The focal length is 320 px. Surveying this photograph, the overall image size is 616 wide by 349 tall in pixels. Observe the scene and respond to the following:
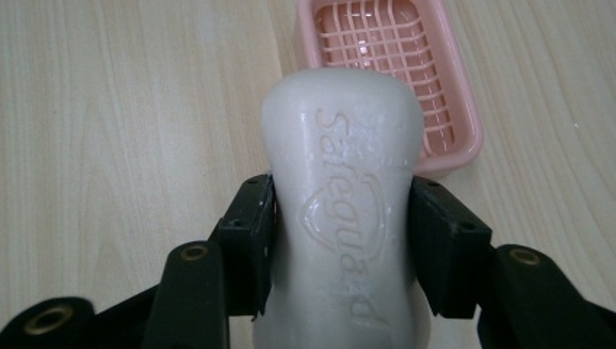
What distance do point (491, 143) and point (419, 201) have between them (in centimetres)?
15.7

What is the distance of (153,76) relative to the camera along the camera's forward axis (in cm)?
19.7

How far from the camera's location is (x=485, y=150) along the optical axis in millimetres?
200

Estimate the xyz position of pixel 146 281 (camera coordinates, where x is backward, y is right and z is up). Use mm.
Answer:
(-173, -89, -59)

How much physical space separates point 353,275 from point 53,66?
228 mm

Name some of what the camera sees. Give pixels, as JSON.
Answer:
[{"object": "dish", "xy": [385, 66]}]

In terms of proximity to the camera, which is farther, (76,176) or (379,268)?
(76,176)

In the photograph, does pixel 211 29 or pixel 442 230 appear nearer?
pixel 442 230

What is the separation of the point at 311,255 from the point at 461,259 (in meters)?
0.030

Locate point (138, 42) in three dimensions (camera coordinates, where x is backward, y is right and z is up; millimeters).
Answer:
(-201, -108, 84)

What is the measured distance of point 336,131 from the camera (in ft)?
0.238

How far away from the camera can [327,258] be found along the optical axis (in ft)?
0.222

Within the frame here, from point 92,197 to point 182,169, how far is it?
5.2 cm

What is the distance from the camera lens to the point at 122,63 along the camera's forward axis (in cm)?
19.7

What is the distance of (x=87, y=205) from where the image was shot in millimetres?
179

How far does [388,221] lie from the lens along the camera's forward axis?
0.070m

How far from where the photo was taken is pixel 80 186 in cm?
18.1

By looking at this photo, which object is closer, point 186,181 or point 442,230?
point 442,230
